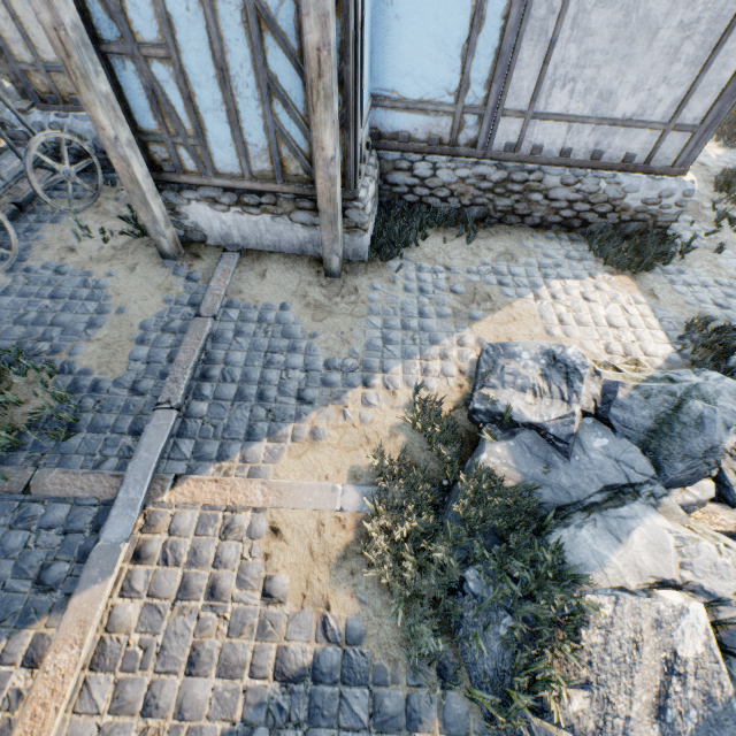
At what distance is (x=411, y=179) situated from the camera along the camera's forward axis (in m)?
6.17

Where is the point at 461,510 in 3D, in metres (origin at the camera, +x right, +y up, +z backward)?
(0.85, -1.29, -3.34)

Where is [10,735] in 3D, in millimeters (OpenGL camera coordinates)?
(-2566, -2640, -2645)

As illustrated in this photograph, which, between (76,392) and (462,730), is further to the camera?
(76,392)

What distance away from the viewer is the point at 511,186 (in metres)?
6.05

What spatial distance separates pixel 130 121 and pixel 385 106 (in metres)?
3.48

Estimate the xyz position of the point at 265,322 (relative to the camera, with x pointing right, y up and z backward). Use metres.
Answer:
(-1.43, 0.63, -5.10)

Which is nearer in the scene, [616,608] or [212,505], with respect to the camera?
[616,608]

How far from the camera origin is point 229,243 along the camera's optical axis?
6.00 metres

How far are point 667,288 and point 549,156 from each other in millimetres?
2761

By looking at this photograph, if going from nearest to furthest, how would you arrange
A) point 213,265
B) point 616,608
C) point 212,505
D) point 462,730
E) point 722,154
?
point 462,730
point 616,608
point 212,505
point 213,265
point 722,154

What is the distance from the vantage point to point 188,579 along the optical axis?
3.29m

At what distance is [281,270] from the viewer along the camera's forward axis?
5730 mm

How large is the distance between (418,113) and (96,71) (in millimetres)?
4072

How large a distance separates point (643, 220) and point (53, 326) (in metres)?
9.17

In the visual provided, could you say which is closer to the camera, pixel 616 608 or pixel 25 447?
pixel 616 608

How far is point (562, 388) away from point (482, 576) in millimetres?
2067

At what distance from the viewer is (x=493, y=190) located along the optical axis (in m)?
6.13

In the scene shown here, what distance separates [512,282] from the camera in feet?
18.8

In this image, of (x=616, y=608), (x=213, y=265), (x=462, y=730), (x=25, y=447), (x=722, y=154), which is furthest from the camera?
(x=722, y=154)

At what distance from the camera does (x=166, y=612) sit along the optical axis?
10.3 ft

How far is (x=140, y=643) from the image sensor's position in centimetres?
302

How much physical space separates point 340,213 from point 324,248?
1.76 ft
